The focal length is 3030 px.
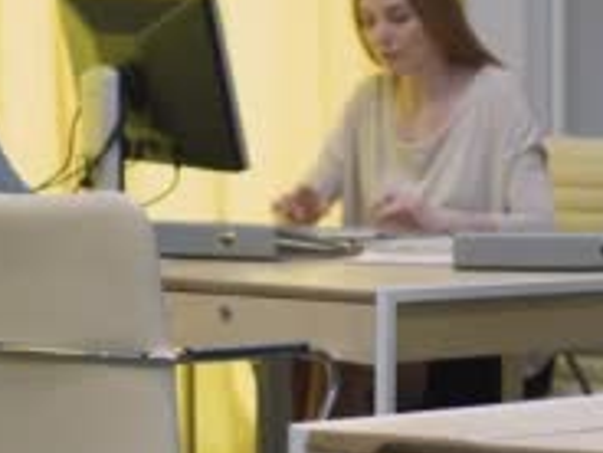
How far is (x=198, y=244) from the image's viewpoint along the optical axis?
5.14 m

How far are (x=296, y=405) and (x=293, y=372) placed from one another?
23 centimetres

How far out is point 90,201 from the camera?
392 cm

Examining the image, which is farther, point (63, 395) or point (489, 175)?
point (489, 175)

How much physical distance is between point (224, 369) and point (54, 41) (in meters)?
0.83

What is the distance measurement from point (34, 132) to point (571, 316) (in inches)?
68.7

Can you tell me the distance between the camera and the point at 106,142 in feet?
17.7

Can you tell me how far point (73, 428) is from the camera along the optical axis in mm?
4048

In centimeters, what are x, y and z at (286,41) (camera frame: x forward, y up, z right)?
(695, 43, -3)

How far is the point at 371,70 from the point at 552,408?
174 inches

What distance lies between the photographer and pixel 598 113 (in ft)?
26.3

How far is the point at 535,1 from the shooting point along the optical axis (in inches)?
304

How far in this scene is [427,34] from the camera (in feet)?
20.4

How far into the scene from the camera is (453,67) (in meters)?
6.27

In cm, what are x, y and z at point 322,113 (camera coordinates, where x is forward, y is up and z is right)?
(704, 26, 5)

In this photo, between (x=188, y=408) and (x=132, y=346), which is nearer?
(x=132, y=346)

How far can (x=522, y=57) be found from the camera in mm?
7726

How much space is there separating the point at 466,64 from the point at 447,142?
18cm

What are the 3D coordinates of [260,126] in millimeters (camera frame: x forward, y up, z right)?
(6879, 227, -93)

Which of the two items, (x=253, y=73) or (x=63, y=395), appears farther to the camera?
(x=253, y=73)

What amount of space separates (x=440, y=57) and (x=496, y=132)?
224 mm
